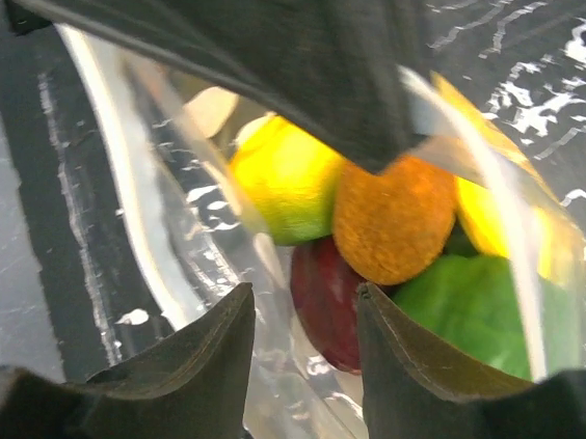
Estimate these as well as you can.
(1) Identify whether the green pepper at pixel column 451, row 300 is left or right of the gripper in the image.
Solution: right
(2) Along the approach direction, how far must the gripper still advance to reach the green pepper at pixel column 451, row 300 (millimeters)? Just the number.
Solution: 15
